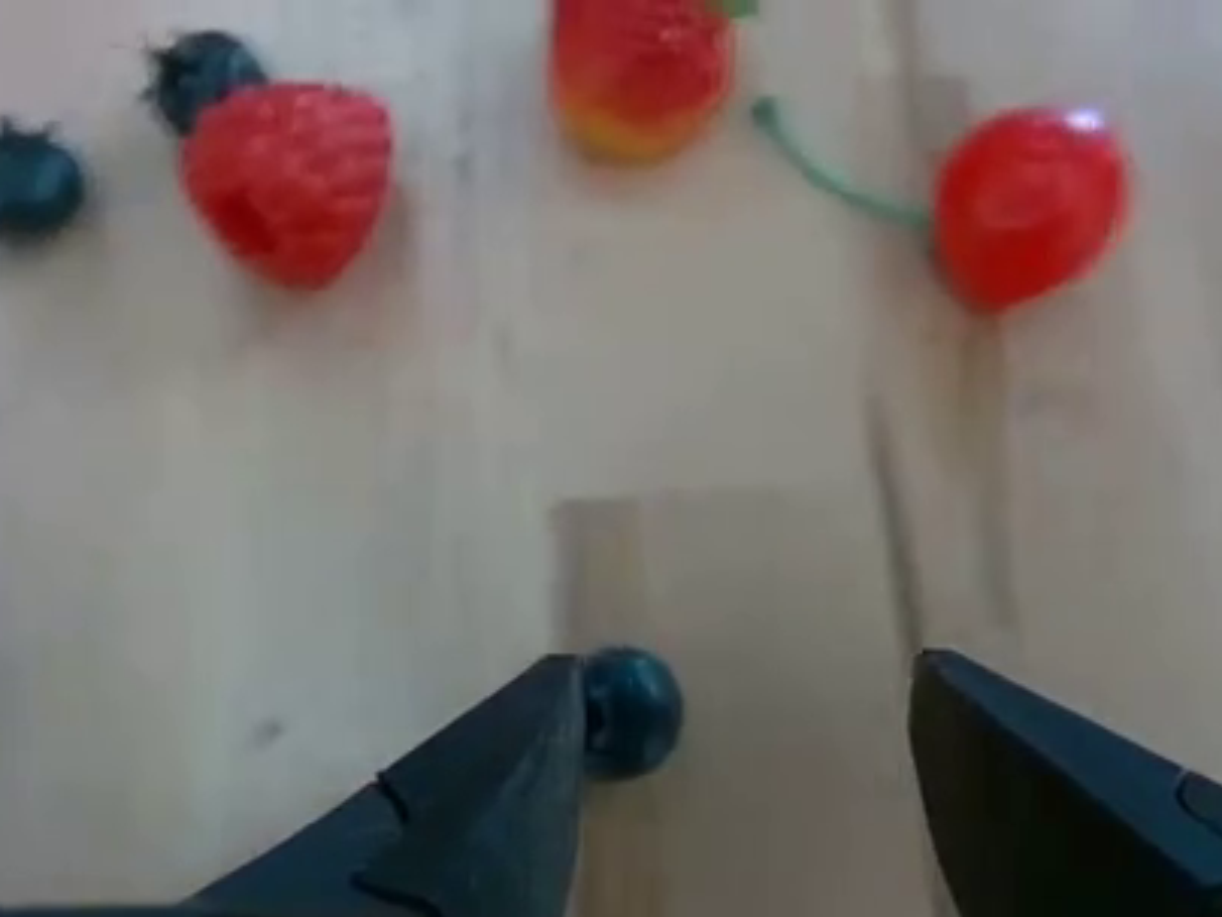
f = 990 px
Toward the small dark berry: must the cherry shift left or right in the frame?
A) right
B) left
B
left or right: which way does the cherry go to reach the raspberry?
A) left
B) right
A
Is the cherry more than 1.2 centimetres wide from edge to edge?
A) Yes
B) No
A
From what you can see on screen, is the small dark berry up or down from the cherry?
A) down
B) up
A
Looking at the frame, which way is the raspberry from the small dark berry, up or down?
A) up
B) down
A
